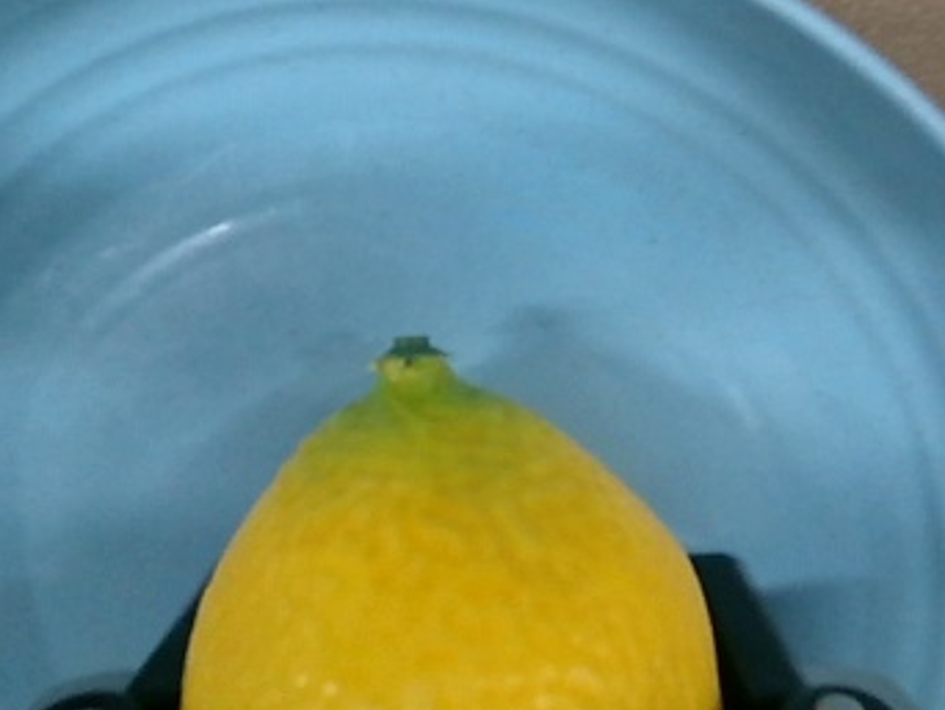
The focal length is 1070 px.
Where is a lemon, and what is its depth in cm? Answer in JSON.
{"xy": [451, 653], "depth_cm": 9.3}
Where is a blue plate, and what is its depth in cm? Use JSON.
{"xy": [29, 274], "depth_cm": 13.6}
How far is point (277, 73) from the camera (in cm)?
13.1
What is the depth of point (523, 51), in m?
0.127
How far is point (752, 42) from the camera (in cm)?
11.9
